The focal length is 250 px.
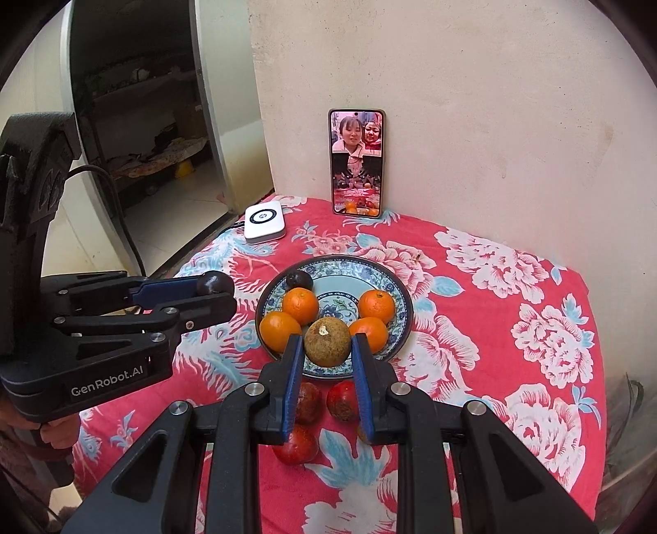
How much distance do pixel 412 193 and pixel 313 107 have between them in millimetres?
193

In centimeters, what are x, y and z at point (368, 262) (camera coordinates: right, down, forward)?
(4.3, -1.6, 27.9)

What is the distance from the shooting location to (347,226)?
357mm

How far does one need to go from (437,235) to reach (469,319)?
145 millimetres

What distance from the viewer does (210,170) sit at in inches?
90.63

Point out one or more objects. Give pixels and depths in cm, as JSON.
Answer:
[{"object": "brown round fruit", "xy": [327, 341], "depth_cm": 11.3}, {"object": "red floral cloth", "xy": [513, 308], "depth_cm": 22.9}]

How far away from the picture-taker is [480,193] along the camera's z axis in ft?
0.930

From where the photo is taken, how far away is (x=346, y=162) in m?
0.328

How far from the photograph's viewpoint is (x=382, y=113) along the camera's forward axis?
0.882 ft

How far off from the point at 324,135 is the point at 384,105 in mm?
104

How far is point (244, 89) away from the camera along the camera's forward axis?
45.43 inches

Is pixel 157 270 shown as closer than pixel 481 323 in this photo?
No

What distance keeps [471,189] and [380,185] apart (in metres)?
0.129

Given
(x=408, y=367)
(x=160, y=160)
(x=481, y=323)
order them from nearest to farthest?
(x=408, y=367), (x=481, y=323), (x=160, y=160)

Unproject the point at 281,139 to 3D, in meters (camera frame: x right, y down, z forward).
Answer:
(-0.078, -0.226, 0.368)

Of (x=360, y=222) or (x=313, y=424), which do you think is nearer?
(x=313, y=424)

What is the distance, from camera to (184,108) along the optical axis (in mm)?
2226

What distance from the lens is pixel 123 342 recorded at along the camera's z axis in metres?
0.073
